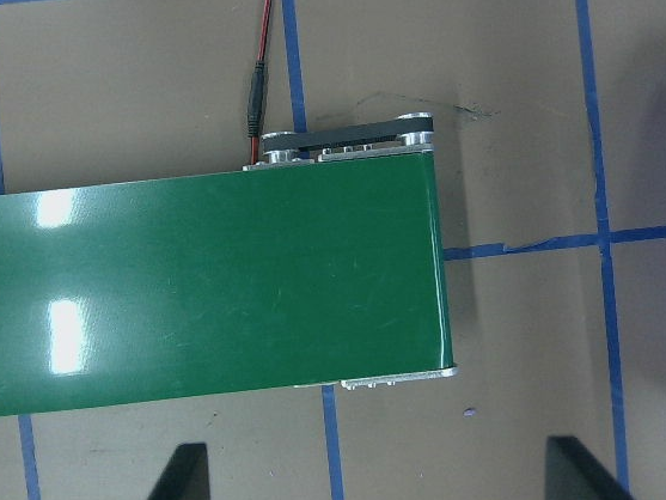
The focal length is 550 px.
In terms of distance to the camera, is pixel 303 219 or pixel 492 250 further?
pixel 492 250

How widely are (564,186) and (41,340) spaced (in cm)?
41.1

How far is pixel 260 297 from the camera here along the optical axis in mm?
378

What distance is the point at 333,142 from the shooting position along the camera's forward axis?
15.19 inches

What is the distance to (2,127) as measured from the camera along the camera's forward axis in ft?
1.422

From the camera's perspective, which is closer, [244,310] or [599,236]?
[244,310]

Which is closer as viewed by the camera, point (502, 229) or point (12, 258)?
point (12, 258)

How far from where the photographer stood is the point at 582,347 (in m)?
0.459

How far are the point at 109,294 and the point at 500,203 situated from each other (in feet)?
1.002

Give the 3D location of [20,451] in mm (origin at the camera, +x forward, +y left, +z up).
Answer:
(445, 251, -162)

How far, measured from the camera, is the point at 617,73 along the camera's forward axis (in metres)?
0.449

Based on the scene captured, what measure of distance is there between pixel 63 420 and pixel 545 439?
39.4cm

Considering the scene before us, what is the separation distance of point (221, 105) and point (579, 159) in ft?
0.963

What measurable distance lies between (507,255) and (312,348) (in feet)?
0.605

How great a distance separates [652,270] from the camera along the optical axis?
1.501 ft

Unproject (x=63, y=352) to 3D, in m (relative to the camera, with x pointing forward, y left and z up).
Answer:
(0.374, 0.181, -0.069)

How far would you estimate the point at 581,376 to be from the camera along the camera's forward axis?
0.460 metres

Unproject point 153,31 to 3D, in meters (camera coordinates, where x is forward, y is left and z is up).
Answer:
(0.435, 0.142, 0.172)

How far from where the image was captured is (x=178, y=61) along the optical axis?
0.436 meters

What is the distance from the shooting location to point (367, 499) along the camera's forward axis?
1.500 ft

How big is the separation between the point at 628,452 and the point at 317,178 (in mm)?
350
